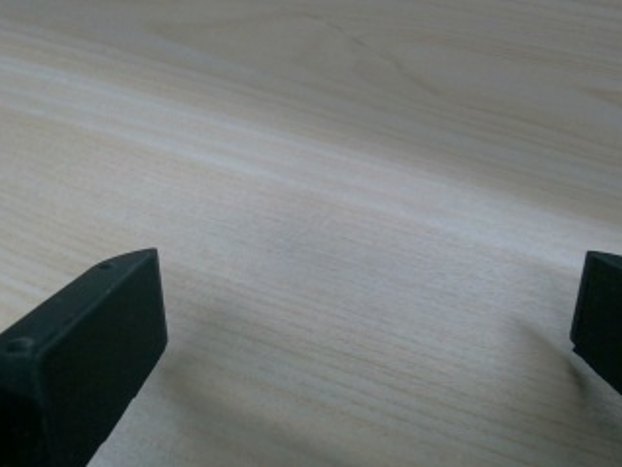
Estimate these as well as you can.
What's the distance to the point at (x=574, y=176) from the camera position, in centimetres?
It's roughly 18.5cm from the lens.

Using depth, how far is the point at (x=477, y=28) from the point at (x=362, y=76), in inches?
Approximately 3.2in.

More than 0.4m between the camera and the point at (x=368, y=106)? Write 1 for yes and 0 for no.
0

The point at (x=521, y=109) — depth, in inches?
I'd estimate 8.2in.

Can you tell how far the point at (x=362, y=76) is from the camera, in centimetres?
Around 22.5cm.

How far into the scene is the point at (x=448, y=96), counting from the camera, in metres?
0.216m, roughly.

